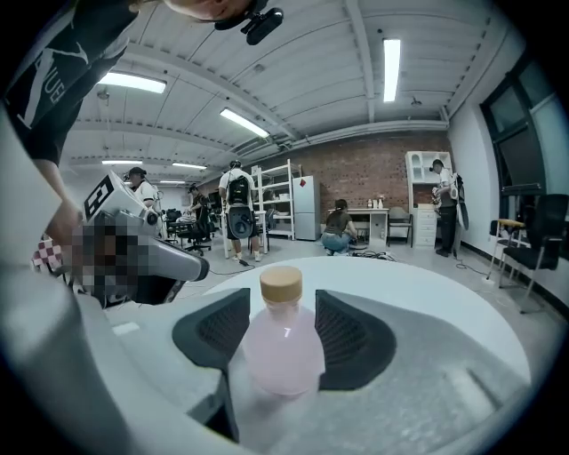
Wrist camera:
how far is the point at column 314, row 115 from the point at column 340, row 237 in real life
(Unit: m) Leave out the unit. 2.69
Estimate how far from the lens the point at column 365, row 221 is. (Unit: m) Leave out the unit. 2.80
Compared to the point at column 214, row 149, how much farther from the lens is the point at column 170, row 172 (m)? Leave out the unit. 0.89
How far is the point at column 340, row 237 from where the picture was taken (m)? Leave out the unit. 1.85
